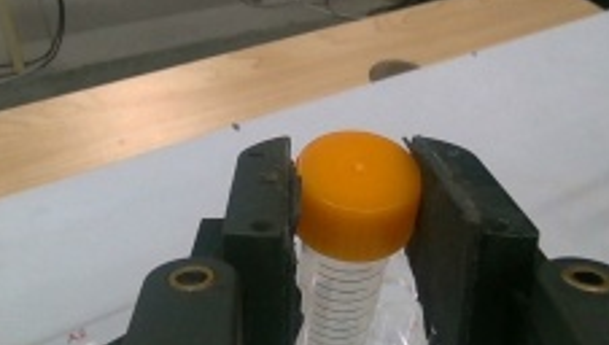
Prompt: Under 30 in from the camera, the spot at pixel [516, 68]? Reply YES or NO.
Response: YES

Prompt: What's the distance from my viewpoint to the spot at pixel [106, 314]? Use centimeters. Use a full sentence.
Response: The spot at pixel [106, 314] lies at roughly 26.0 cm from the camera.

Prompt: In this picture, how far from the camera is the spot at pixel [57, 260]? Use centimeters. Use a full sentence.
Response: The depth of the spot at pixel [57, 260] is 28.1 cm.

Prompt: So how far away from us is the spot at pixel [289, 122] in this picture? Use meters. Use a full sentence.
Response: The spot at pixel [289, 122] sits 0.369 m from the camera.

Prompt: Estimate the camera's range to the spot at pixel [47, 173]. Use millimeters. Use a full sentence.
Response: The camera sees the spot at pixel [47, 173] at a depth of 349 mm.

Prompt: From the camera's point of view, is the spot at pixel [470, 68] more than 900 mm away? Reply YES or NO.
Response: NO

